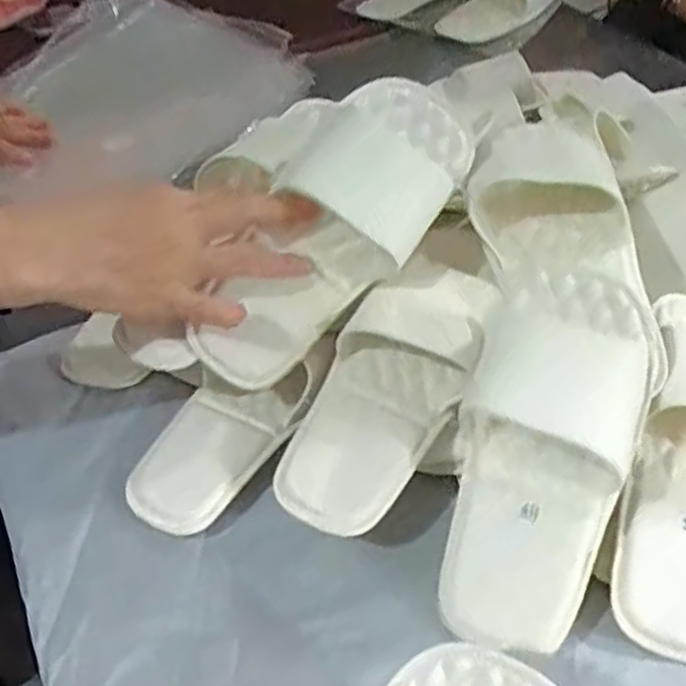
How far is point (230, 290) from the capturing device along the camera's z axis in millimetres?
478

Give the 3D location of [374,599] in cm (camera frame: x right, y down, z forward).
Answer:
(1.9, 15.9, 45.7)

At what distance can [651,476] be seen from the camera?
46.1cm

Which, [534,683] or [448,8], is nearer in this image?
[534,683]

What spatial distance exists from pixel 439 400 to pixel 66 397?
0.301 m

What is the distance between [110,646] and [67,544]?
8.4 cm

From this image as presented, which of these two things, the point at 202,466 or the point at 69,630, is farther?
the point at 202,466

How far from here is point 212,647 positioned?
0.441m

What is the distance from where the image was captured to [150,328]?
48.2 centimetres

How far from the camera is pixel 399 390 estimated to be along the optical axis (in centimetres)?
50.5

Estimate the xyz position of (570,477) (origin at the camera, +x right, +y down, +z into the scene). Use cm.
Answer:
(13.3, 7.8, 42.8)

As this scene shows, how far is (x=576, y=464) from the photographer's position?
1.403 feet

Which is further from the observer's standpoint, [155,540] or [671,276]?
[671,276]

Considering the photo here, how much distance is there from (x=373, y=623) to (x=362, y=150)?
29.9cm

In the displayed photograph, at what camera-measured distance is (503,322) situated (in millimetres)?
451

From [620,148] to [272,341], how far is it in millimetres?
470

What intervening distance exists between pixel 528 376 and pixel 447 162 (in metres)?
0.163

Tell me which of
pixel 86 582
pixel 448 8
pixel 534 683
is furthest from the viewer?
pixel 448 8

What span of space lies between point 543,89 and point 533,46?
0.173m

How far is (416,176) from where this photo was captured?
0.500 metres

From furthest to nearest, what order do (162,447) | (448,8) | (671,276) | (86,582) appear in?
(448,8), (671,276), (162,447), (86,582)

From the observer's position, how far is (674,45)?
1195 millimetres

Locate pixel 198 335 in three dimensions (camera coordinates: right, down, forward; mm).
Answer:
(-95, -5, 483)
